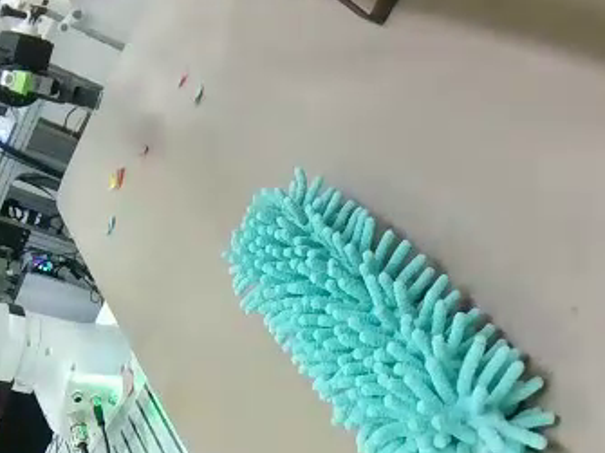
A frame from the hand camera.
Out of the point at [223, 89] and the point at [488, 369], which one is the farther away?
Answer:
point at [223, 89]
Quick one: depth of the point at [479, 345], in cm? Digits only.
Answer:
34.2
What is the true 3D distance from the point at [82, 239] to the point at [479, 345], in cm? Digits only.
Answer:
67.6
